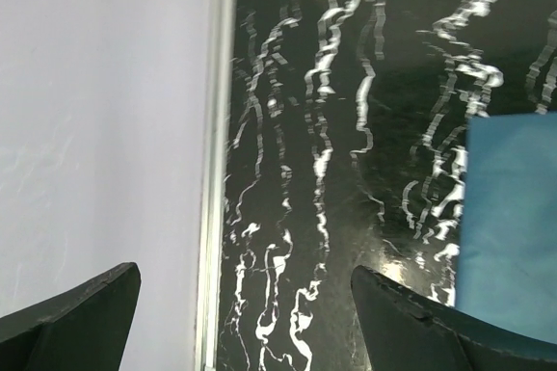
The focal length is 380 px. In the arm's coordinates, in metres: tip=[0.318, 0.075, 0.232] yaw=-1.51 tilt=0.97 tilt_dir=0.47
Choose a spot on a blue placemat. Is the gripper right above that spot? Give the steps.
Blue placemat: pixel (506, 278)
Going straight down, the gripper lands at: (368, 247)
Offset right in the image ≈ 0.105 m
Offset up in the image ≈ -0.019 m
Image right, in the arm's axes = (cos(yaw), sin(yaw)) = (cos(-1.51), sin(-1.51)) = (0.061, -0.998)
Image up, in the arm's axes = (-sin(yaw), cos(yaw)) = (0.998, 0.061)
Move = offset right × image right + offset up × image up = 0.105 × (0.061, -0.998) + (-0.019) × (0.998, 0.061) = (-0.013, -0.106) m
Goal = tip + move = (0.318, 0.075) + (-0.013, -0.106) = (0.305, -0.031) m
Length of the move = √((-0.013)² + (-0.106)²) = 0.107 m
Lined up (within 0.02 m)? 0.107 ≥ 0.02, so no
